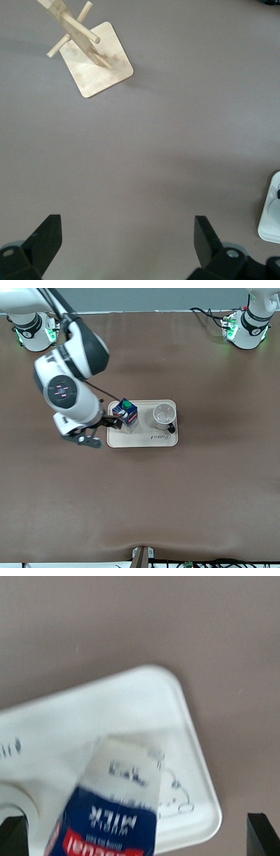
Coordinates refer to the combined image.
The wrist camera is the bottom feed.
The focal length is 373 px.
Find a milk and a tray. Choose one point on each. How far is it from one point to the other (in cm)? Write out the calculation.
Milk: pixel (108, 838), depth ≈ 24.6 cm
Tray: pixel (130, 702), depth ≈ 39.2 cm
Difference across the image ≈ 8.3 cm
Depth difference = 39.2 − 24.6 = 14.6 cm
Total distance = √(difference across the image² + depth difference²) = √(8.3² + 14.6²) = 16.8 cm
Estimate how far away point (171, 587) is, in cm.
35.9
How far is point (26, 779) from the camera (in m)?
0.423
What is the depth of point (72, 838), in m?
0.244
